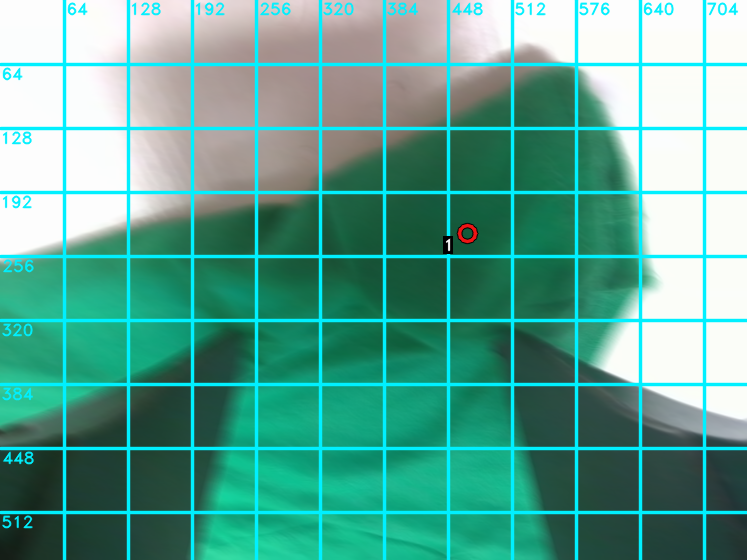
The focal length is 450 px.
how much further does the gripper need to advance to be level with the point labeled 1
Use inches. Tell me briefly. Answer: 0.4 inches or so.
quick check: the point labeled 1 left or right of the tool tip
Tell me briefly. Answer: I'm going with right.
